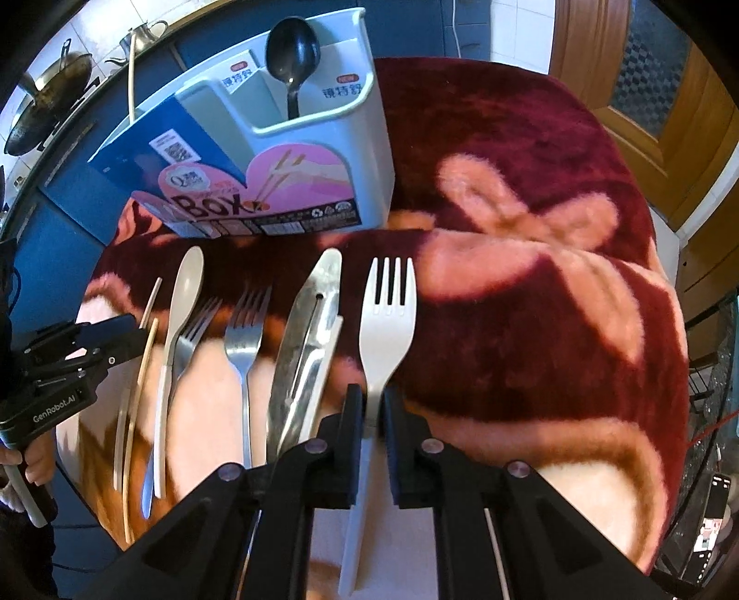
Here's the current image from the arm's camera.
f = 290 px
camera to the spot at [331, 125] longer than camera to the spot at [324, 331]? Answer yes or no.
No
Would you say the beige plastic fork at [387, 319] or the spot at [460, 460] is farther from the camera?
Probably the beige plastic fork at [387, 319].
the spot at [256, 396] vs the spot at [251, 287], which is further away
My answer is the spot at [251, 287].
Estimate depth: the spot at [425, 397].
Somewhere near 11.9cm.
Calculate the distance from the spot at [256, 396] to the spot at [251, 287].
Best guess: 6.5cm.
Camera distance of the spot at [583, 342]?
It's roughly 11.1cm from the lens.
